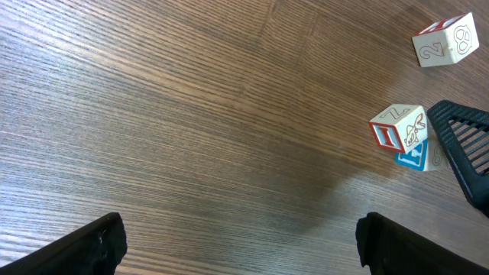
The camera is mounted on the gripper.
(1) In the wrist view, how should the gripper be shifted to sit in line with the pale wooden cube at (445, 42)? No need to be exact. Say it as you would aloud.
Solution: Six inches right, then two inches up.
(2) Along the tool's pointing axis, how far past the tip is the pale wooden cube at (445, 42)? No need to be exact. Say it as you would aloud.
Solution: Six inches.
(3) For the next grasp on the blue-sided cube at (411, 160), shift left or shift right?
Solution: Right.
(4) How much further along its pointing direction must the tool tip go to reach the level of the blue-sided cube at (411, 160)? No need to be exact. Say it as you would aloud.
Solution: Five inches.
